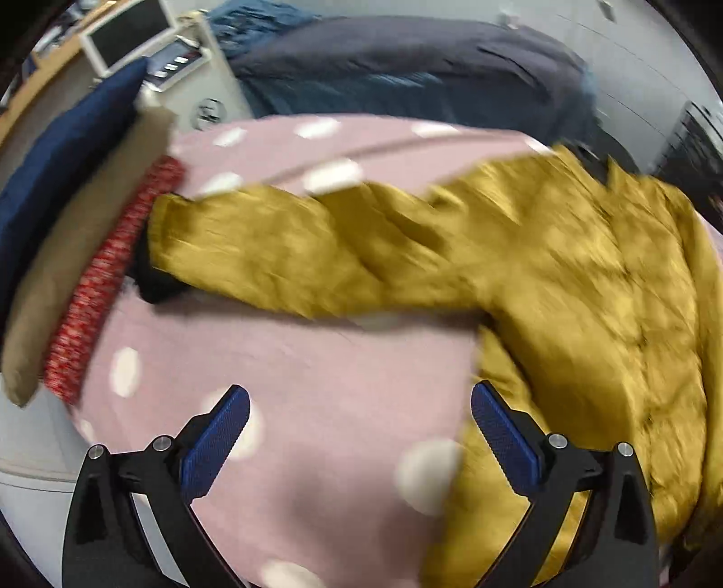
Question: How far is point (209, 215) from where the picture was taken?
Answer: 30.9 centimeters

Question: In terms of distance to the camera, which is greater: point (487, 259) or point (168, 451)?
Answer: point (487, 259)

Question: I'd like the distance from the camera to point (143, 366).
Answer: 31.4 centimeters

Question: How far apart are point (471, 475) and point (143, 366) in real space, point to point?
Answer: 44.8 centimeters

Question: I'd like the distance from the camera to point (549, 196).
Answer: 28.1 centimeters

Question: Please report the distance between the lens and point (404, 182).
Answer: 36.8 centimeters

